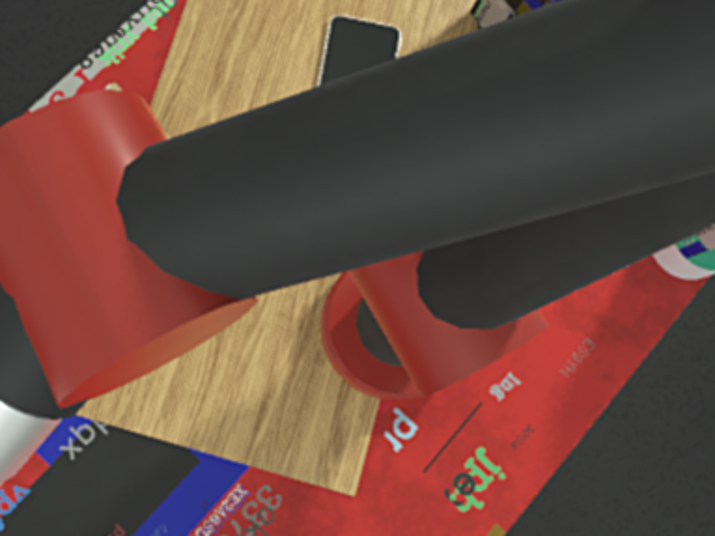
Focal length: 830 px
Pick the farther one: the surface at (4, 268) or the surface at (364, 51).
The surface at (364, 51)

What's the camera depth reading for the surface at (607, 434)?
About 158.9 centimeters

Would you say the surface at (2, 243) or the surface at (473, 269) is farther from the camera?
The surface at (473, 269)

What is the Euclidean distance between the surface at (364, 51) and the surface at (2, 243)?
About 52.1 centimeters

